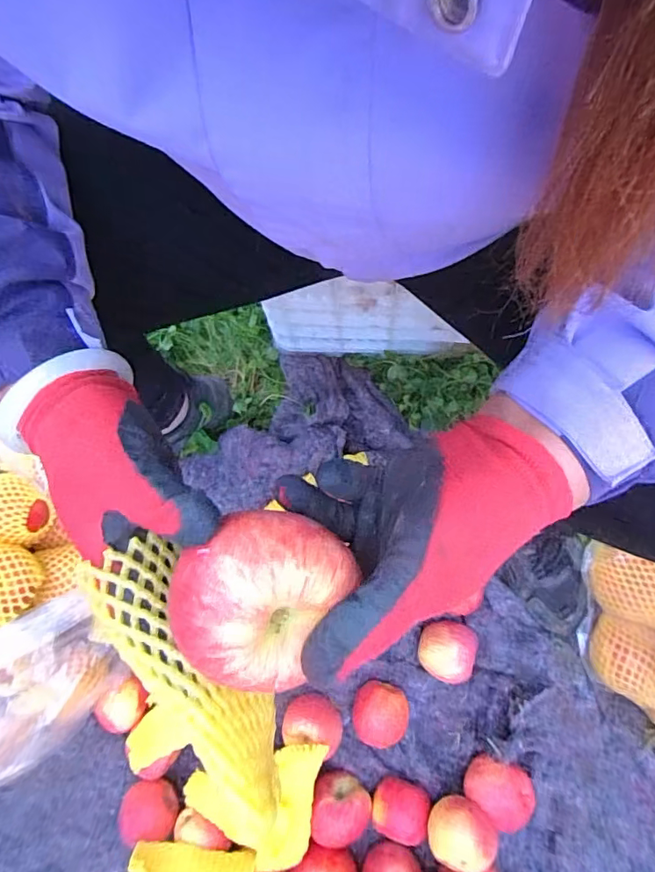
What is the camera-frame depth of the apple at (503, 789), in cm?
67.4
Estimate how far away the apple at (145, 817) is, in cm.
69.0
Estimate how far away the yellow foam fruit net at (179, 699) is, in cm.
25.0
